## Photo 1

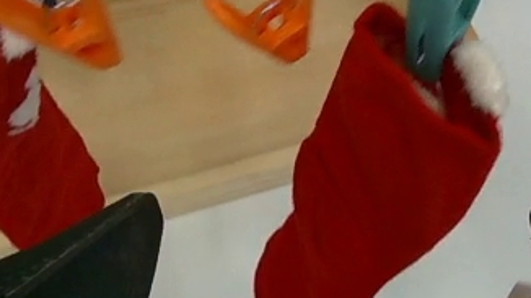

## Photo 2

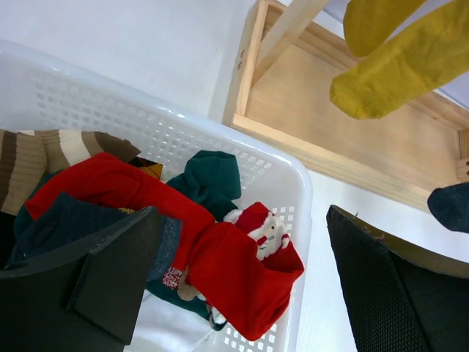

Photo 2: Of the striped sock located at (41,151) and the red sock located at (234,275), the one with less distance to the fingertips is the red sock.
